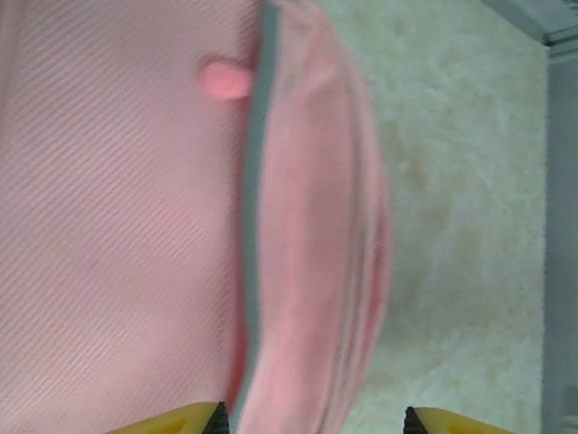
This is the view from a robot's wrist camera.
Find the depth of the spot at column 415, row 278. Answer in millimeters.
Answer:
approximately 486 millimeters
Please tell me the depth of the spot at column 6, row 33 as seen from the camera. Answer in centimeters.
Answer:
approximately 18 centimeters
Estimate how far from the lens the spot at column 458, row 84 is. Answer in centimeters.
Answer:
approximately 55 centimeters
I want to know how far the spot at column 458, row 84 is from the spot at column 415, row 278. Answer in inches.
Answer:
approximately 9 inches
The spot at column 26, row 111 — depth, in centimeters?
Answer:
approximately 18 centimeters
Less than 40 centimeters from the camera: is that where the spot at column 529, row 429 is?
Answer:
nope
